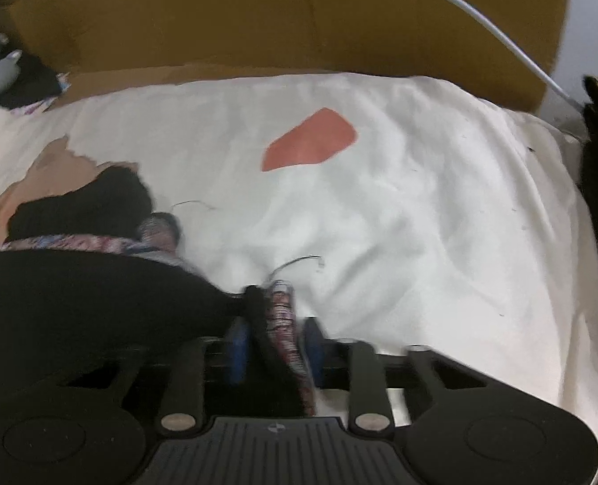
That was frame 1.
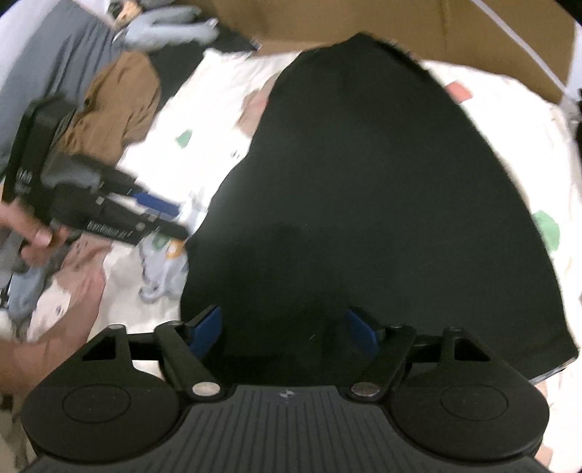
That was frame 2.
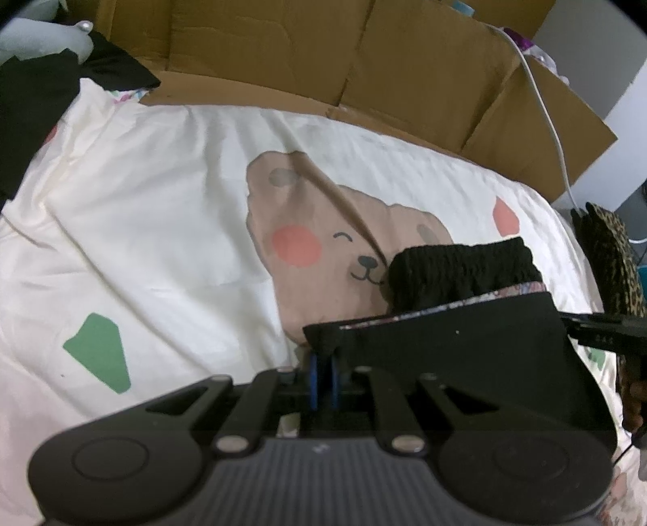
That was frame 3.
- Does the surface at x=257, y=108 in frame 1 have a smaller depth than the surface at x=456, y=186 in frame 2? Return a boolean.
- false
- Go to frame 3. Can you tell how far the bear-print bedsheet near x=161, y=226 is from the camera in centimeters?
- 18.9 centimetres
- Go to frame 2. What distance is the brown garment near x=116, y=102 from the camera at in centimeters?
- 50.2 centimetres
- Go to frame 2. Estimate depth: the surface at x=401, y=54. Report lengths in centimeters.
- 30.7 centimetres
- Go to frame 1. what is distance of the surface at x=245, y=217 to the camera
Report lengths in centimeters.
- 20.8 centimetres
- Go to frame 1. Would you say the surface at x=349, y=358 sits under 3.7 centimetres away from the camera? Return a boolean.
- false
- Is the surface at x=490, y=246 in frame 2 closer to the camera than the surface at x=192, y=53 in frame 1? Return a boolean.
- true
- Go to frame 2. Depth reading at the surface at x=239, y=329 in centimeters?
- 22.6 centimetres
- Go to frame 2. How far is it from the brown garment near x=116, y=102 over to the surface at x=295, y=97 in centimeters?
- 48.4 centimetres
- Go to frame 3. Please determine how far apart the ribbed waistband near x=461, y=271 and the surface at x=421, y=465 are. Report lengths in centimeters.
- 17.4 centimetres
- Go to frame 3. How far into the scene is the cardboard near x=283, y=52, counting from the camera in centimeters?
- 31.5 centimetres
